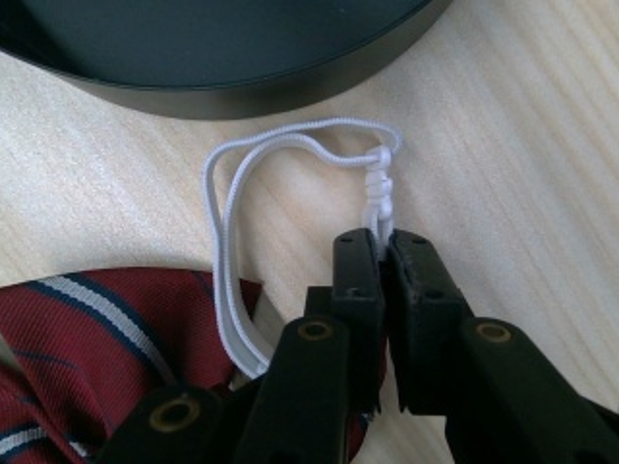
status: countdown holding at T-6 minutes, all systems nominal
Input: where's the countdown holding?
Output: T-6 minutes
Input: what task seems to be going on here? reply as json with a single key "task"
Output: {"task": "gripping a looped cord"}
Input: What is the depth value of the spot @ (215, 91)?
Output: approximately 82 millimeters
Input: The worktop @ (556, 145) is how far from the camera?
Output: approximately 112 millimeters
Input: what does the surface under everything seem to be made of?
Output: light wood or wood-look laminate
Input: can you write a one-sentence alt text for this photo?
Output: a black gripper holds a knotted white cord beside a striped red cloth and a dark round-edged container.
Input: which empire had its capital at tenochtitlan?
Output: the aztec empire
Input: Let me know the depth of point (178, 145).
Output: approximately 111 millimeters
